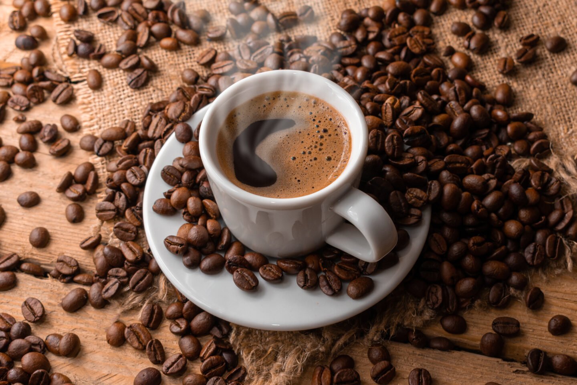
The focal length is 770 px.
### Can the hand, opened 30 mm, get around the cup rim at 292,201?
No

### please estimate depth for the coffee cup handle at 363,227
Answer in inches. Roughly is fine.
The distance between the lens and the coffee cup handle at 363,227 is 13 in.

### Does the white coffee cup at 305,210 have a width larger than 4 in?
No

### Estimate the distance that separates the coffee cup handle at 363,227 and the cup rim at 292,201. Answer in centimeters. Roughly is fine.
The cup rim at 292,201 lies at a distance from the coffee cup handle at 363,227 of about 3 cm.

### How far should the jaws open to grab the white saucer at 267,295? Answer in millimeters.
The breadth of the white saucer at 267,295 is about 113 mm.

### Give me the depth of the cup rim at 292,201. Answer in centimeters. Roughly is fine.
The camera sees the cup rim at 292,201 at a depth of 32 cm.

